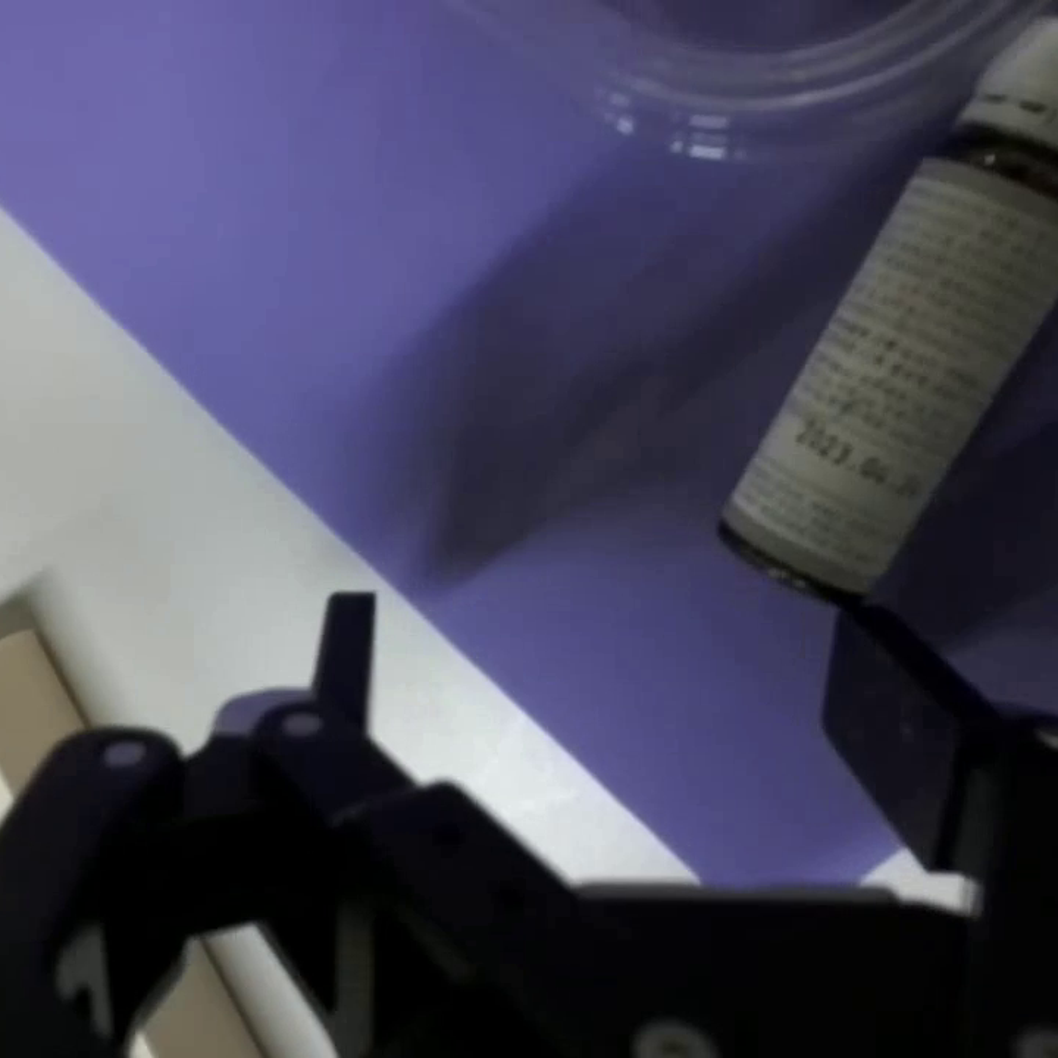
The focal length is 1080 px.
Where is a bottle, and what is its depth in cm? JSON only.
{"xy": [989, 229], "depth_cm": 14.3}
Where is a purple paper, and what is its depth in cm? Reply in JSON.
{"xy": [481, 306], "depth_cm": 18.5}
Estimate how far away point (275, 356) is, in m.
0.198
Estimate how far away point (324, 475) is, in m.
0.200
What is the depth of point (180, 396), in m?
0.207
